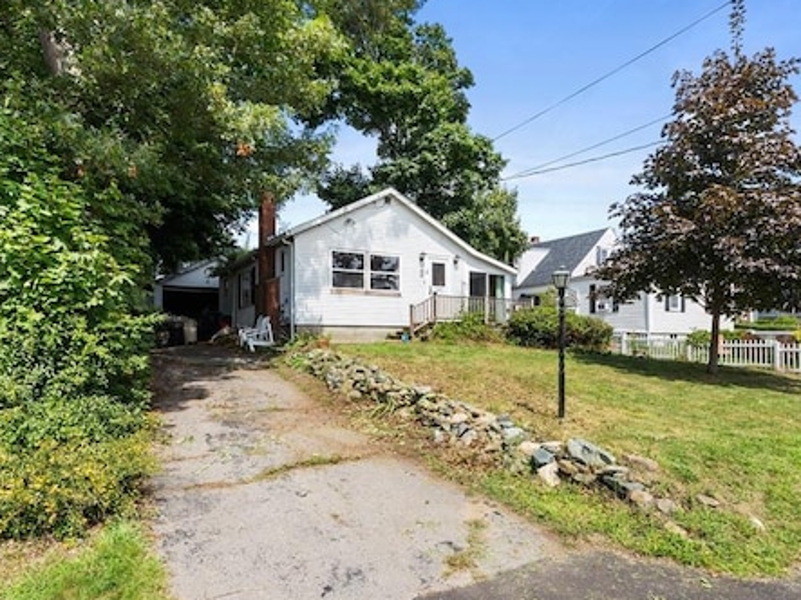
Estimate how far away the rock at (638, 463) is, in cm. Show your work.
Opposite edges: (622, 456), (660, 468)
True size ≈ 38.8 cm
Size in pixels = √((660 - 622)² + (468 - 456)²) = 40 px
Focal length ≈ 530 px
Distance from the camera = focal length × true size / size in pixels = 530 × 38.8 / 40 = 514.1 cm
